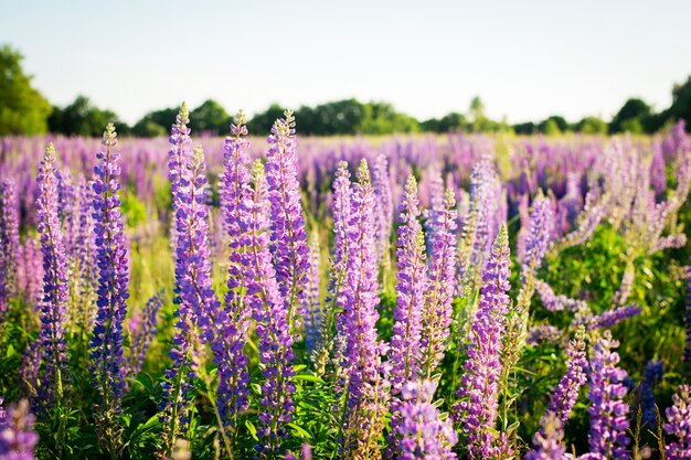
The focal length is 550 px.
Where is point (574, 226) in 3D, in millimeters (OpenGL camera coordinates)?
(2674, 39, -6441)

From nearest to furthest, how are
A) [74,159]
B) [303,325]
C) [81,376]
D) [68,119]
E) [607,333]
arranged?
[607,333]
[81,376]
[303,325]
[74,159]
[68,119]

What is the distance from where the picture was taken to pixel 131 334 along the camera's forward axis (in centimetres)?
356

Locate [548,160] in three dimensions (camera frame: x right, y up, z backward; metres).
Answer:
(3.88, 1.33, -10.57)

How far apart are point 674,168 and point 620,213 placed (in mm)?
4297

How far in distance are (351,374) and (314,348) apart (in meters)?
1.14

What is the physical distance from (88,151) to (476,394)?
12.2 meters

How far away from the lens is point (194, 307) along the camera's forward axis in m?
1.97

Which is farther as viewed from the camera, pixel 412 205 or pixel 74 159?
pixel 74 159

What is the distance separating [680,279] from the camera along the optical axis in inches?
216

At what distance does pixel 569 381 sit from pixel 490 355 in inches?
16.8

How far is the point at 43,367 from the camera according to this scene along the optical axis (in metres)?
3.41

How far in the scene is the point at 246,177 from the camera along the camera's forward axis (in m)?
2.13

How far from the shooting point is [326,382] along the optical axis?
2.58m

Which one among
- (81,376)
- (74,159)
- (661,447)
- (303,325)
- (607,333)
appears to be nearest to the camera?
(607,333)

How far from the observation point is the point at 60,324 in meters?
2.70

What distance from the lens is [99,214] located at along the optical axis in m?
2.28

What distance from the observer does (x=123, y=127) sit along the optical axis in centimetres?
5484

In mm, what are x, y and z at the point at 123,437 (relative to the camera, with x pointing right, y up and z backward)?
(-1016, -948, -2520)

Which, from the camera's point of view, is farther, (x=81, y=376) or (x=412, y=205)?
(x=81, y=376)

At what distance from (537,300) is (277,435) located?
142 inches

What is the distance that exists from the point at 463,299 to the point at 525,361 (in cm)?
56

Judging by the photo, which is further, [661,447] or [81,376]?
[81,376]
